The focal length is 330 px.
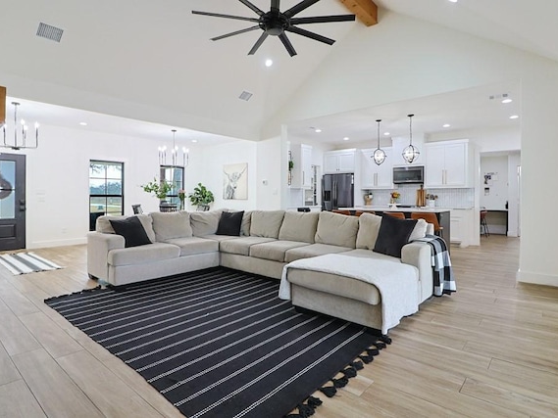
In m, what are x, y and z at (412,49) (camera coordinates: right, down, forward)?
(2.08, -2.49, 5.11)

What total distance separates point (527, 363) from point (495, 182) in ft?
30.1

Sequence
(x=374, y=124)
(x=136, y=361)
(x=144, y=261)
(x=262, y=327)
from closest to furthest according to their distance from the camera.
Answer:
(x=136, y=361) → (x=262, y=327) → (x=144, y=261) → (x=374, y=124)

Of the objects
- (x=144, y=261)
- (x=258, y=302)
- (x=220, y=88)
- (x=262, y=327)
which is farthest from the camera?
(x=220, y=88)

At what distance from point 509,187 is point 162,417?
10.7 metres

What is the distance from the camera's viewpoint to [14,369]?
215cm

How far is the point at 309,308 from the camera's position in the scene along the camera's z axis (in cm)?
306

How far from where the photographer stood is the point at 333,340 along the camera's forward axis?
2.57 m

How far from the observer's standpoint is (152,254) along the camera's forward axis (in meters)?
4.20

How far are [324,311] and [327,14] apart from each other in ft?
15.4

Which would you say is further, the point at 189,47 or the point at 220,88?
the point at 220,88

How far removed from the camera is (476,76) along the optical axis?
181 inches

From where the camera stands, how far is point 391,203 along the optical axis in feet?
29.3

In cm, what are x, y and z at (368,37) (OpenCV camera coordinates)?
(152, -292, 558)

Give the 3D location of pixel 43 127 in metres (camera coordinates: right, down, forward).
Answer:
(-5.15, -1.78, 7.23)

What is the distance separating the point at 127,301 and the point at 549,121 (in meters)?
5.46

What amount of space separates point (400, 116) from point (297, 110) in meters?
2.13

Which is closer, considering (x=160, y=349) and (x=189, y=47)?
(x=160, y=349)

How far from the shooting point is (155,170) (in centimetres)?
924

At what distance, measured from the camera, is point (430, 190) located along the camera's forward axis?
8583 millimetres

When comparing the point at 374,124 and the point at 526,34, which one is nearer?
the point at 526,34

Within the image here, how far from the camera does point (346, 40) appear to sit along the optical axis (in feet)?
19.3

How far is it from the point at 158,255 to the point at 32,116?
455cm
